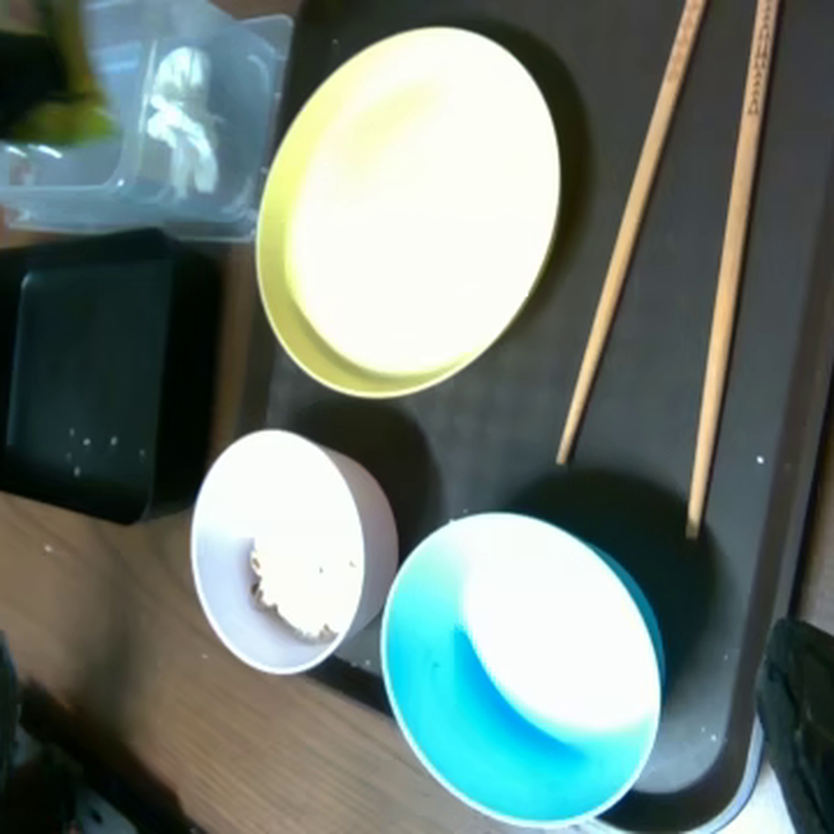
Q: Picture the camera frozen in place: which way must the white bowl at (283, 489) move to reach the horizontal centre of the image?
A: Right.
Q: Given the fingertips' 20 cm straight-line range, does the light blue bowl at (536, 779) lie in range? (Y/N)
A: N.
Q: Versus the white bowl at (283, 489), is the pale yellow plate at (413, 181) further right or further left in the image?
A: Right.
Q: In image coordinates, must the white bowl at (283, 489) move up or down to reach the light blue bowl at (536, 779)?
A: Down.
